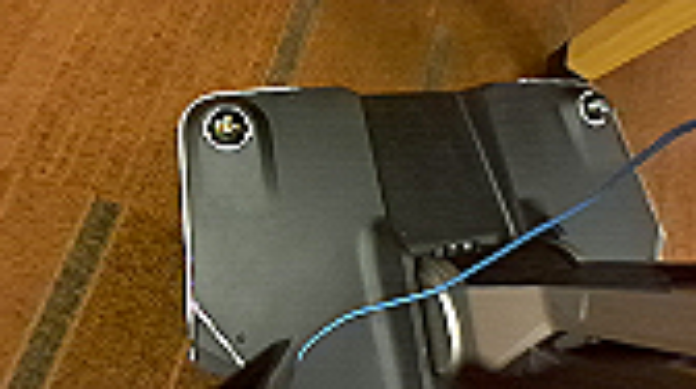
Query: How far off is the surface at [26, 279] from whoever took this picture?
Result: approximately 601 mm
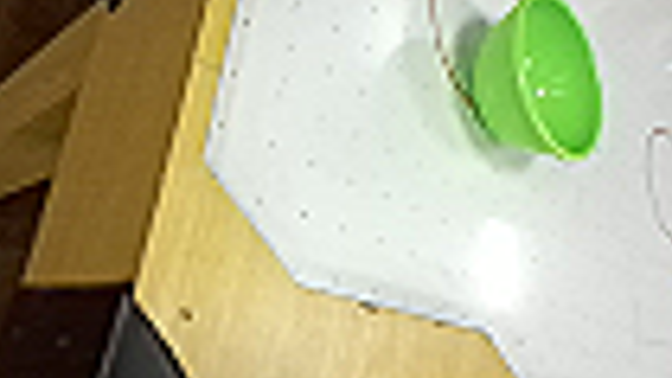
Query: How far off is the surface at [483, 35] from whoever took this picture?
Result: approximately 415 mm
